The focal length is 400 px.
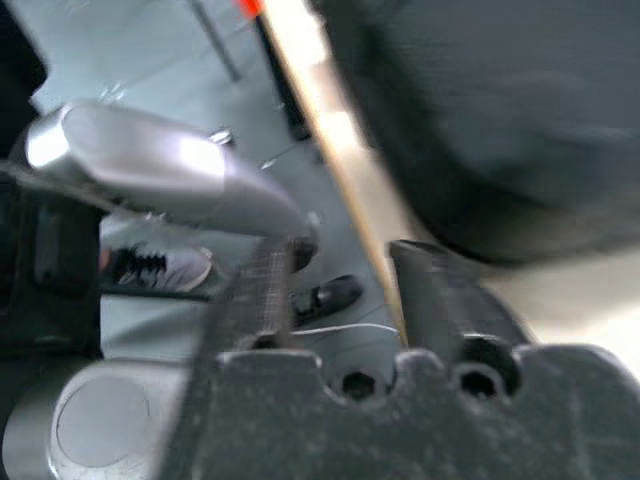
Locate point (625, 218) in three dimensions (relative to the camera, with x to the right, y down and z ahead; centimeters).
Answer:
(9.8, -0.7, 12.3)

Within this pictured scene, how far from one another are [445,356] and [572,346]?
0.79 inches

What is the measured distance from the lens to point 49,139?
29.2 cm

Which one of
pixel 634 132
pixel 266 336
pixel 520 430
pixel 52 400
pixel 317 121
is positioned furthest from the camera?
pixel 52 400

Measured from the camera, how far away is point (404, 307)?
0.107 meters

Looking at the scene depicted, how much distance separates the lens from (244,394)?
58 mm

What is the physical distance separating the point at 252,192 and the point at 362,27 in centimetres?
31.6

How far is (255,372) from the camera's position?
2.41 inches

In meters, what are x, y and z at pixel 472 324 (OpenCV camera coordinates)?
(0.028, 0.015, 0.070)

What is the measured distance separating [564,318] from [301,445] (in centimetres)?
12.3

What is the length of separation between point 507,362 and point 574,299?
3.65 inches

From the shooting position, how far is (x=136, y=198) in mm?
345

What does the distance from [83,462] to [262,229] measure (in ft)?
0.991

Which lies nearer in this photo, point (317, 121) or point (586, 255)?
point (586, 255)

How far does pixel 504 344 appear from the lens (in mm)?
69

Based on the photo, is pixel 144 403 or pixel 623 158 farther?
pixel 144 403

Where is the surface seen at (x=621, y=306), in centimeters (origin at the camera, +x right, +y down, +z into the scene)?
(10.6, 2.3, 13.4)

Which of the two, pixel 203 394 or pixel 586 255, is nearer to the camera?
pixel 203 394

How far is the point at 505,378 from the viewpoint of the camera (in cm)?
6.5

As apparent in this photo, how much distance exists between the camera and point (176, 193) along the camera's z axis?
37.1 centimetres

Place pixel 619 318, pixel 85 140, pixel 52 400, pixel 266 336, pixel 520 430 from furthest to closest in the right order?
pixel 85 140
pixel 52 400
pixel 619 318
pixel 266 336
pixel 520 430

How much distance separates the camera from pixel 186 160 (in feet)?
1.235
